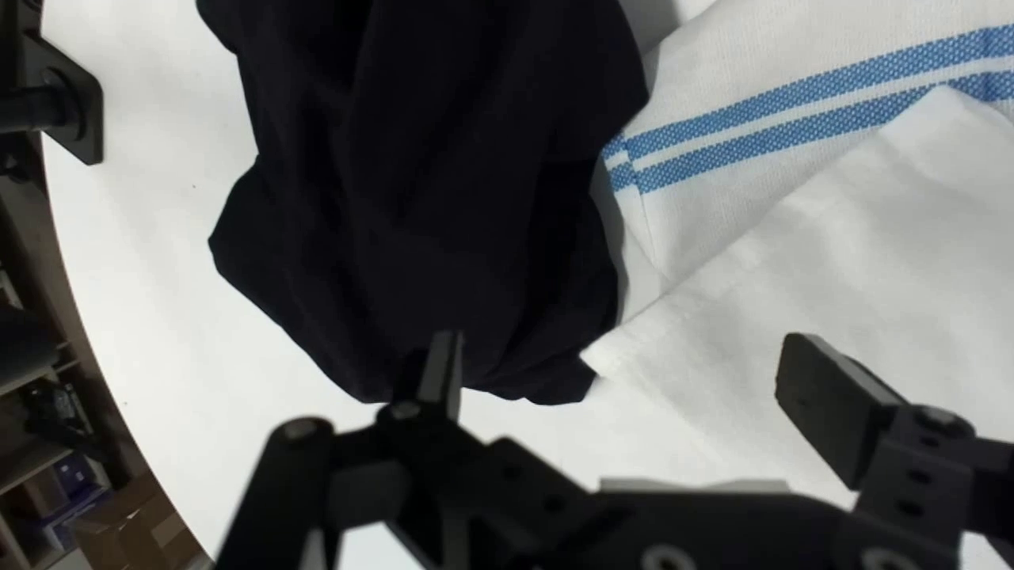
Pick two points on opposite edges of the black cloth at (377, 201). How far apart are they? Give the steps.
Real size ≈ 18.9 cm
Endpoints: (226, 201), (591, 201)
Size in the image = 591 − 226 = 365 px
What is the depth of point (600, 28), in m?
0.23
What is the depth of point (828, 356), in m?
0.14
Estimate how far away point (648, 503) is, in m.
0.09
